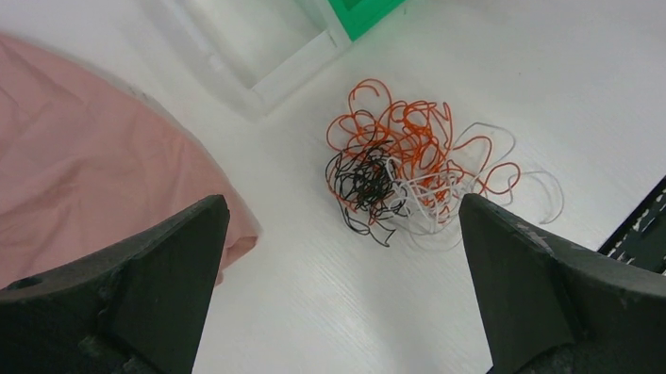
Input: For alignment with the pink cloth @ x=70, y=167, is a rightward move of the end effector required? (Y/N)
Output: N.
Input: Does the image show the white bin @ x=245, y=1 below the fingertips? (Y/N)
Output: N.
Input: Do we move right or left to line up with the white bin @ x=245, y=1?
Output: Pretty sure it's left.
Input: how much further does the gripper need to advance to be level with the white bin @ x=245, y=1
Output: About 33.2 centimetres along the axis.
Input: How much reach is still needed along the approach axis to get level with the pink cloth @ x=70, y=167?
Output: I'd say 15.1 centimetres.
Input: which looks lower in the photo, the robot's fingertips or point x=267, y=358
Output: Point x=267, y=358 is lower in the photo.
